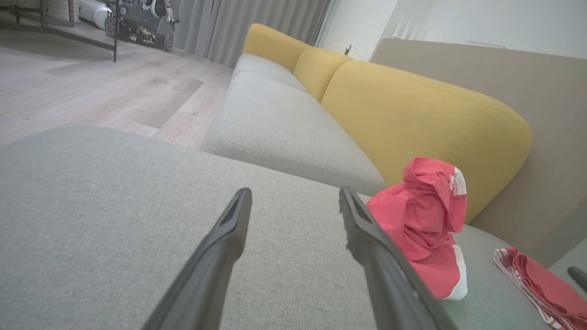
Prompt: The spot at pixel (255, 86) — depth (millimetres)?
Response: 1027 millimetres

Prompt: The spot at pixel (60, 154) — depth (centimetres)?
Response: 26.6 centimetres

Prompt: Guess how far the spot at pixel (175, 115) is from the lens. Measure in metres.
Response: 1.292 metres

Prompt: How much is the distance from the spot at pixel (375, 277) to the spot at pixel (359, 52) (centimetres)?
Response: 219.2 centimetres

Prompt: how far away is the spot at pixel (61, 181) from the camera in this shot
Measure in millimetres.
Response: 229 millimetres

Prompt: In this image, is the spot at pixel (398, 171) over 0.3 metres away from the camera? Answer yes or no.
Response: yes

